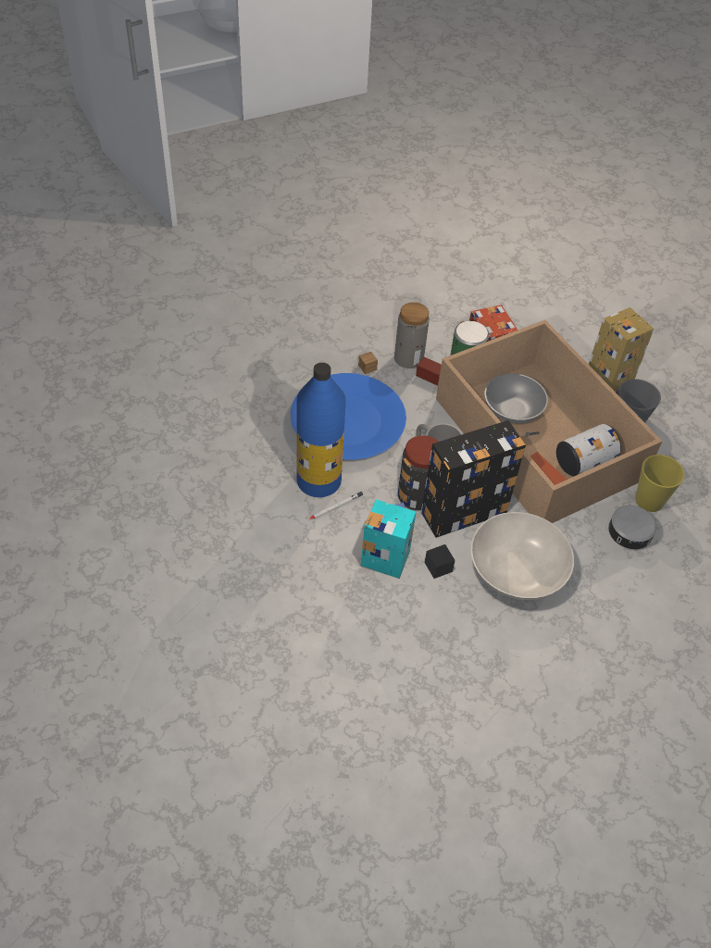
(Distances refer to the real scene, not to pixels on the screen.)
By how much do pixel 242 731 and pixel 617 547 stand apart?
78.7 centimetres

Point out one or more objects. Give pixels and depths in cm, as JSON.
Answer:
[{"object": "block", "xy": [429, 370], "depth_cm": 209.9}]

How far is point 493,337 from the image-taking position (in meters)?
2.18

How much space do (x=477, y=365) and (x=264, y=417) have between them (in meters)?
0.46

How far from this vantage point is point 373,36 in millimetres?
3035

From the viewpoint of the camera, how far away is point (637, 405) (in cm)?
208.9

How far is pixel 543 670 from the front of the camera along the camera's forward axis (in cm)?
170.5

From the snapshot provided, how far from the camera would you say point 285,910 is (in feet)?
4.73

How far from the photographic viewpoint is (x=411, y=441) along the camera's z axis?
1.83 meters

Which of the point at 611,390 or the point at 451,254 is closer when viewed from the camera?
the point at 611,390

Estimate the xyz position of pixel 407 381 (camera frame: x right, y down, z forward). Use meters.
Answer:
(0.113, -0.199, 2.122)

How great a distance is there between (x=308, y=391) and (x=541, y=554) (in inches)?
21.12

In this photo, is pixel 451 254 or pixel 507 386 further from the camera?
pixel 451 254

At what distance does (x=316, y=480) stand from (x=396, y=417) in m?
0.26

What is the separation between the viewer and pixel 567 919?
145.1 cm

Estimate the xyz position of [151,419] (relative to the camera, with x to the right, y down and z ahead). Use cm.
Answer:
(-41.9, -11.1, 202.0)

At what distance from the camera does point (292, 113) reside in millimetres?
2749

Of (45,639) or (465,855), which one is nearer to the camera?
(465,855)
